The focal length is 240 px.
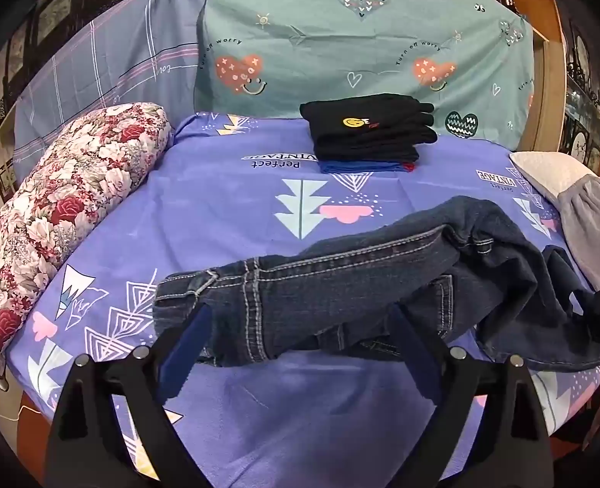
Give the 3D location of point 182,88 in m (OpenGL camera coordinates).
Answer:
(-0.348, 0.458, -0.519)

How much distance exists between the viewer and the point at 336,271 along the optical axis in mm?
116

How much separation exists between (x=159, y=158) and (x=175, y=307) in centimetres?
61.1

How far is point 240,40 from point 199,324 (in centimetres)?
73.2

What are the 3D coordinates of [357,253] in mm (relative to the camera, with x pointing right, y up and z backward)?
(29, -5, -116)

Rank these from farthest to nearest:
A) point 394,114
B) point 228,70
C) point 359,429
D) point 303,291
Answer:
point 228,70
point 394,114
point 359,429
point 303,291

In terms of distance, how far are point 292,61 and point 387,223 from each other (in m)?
0.531

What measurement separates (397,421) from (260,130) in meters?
0.680

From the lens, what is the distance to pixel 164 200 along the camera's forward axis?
1.391 feet

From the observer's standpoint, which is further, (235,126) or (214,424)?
(235,126)

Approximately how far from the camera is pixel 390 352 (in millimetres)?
180

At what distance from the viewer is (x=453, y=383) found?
5.4cm

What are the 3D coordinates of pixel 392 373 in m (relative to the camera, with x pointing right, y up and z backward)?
(0.083, -0.117, -0.177)

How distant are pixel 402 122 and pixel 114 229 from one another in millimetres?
609

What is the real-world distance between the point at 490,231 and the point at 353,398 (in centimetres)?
16.9

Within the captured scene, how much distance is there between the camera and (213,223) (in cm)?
37.1

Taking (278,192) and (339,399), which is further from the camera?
(278,192)

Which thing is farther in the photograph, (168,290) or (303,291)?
(168,290)

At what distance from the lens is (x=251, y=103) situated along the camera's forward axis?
2.043 ft

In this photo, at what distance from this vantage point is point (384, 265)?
113 mm

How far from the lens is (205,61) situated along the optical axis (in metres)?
0.514

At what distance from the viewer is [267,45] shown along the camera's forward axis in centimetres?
48.3

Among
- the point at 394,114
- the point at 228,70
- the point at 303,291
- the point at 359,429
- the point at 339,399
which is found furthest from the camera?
the point at 228,70
